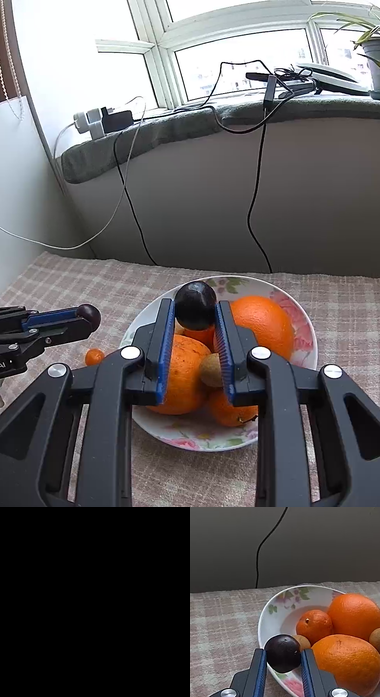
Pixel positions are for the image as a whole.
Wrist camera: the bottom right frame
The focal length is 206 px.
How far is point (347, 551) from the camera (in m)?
0.510
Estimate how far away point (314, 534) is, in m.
0.430
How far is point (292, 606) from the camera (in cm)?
25.0
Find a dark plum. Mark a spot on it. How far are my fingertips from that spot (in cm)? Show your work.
Where the fingertips would meet: pixel (283, 655), depth ≈ 13.1 cm
Dark plum: pixel (283, 653), depth ≈ 11.7 cm
Forward = object depth - fingertip depth = 11.7 - 13.1 = -1.4 cm
Right of the fingertips ≈ 0.0 cm
Down from the fingertips ≈ -0.5 cm
Distance = sqrt(forward^2 + right^2 + down^2) = sqrt((-1.4)^2 + 0.0^2 + (-0.5)^2) = 1.5 cm
